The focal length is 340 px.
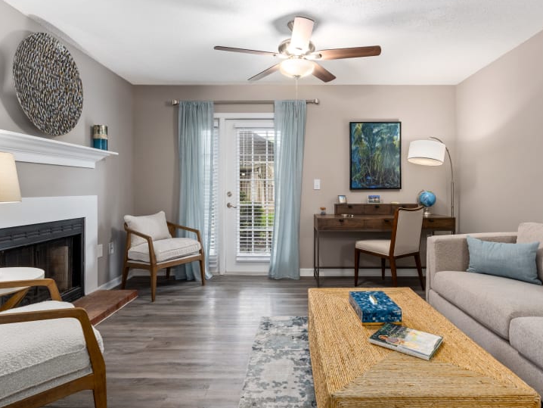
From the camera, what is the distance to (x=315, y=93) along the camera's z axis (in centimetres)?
433

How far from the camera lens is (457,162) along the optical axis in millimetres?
4251

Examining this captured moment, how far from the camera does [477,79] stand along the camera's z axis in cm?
381

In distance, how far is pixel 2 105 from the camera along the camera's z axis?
2464mm

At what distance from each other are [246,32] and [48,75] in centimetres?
165

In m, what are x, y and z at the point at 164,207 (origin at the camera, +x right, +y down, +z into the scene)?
(-1.38, 0.04, 4.44)

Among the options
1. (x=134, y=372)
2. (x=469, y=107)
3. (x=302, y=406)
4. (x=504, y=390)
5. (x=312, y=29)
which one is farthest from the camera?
(x=469, y=107)

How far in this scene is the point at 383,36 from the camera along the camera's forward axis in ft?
9.89

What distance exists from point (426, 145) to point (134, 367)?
349 cm

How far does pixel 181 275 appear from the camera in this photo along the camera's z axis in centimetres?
423

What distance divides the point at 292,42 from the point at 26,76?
6.56 feet

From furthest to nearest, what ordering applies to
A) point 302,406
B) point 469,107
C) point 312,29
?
point 469,107, point 312,29, point 302,406

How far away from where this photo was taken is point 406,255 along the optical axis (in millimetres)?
3631

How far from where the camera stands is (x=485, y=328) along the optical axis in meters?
2.05

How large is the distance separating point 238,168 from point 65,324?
3.11 meters

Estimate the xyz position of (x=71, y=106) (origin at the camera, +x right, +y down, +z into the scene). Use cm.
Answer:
(-177, -86, 307)

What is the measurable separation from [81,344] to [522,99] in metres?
3.78

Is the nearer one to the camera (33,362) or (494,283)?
(33,362)

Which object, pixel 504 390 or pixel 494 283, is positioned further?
pixel 494 283

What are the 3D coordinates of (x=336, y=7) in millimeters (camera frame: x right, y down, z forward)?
(482, -1445, 2523)

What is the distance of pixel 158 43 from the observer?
3170 mm

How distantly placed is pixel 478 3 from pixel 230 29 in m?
1.89

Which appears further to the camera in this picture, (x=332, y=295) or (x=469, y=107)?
(x=469, y=107)
